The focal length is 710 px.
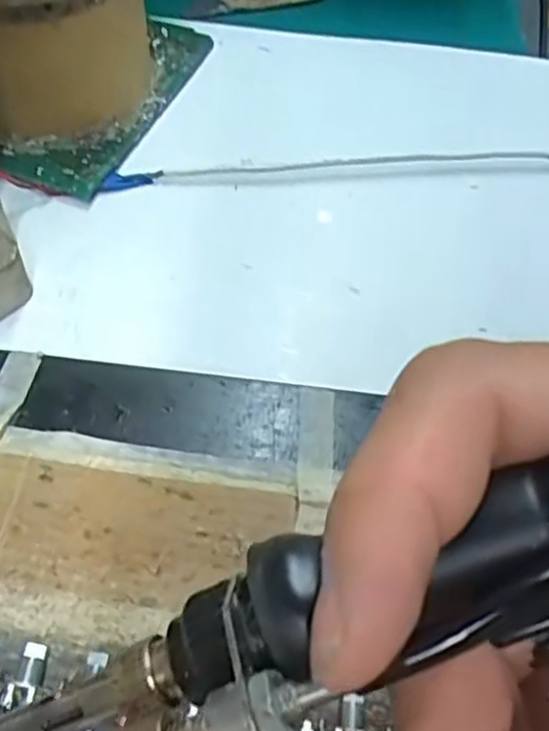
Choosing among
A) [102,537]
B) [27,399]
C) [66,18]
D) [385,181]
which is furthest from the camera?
[385,181]

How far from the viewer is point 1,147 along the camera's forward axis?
31.5 centimetres

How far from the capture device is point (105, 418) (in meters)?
0.233

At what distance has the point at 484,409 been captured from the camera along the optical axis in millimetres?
102

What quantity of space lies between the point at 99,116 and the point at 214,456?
177mm

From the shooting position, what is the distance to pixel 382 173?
1.055ft

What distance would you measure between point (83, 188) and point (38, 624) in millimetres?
186

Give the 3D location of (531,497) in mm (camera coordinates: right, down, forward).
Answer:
(38, 19, 106)

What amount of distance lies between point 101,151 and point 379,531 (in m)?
0.269

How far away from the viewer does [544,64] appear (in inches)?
14.93

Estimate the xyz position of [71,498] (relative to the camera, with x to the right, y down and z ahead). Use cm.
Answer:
(-6.2, 4.1, 21.5)

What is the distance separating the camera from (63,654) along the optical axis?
19.0 cm

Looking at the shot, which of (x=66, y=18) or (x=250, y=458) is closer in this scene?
(x=250, y=458)

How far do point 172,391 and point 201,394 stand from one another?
0.033 ft

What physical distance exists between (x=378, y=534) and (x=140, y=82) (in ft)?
0.976

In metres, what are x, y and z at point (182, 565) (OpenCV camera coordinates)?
(-0.027, 0.058, 0.206)

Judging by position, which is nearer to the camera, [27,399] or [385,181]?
[27,399]

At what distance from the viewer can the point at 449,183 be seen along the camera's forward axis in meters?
0.324

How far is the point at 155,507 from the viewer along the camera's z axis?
0.706ft

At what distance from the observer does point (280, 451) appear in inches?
9.08

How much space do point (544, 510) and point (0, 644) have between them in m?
0.152

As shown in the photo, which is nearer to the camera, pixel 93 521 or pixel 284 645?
pixel 284 645

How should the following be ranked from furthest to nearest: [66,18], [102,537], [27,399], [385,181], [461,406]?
[385,181], [66,18], [27,399], [102,537], [461,406]
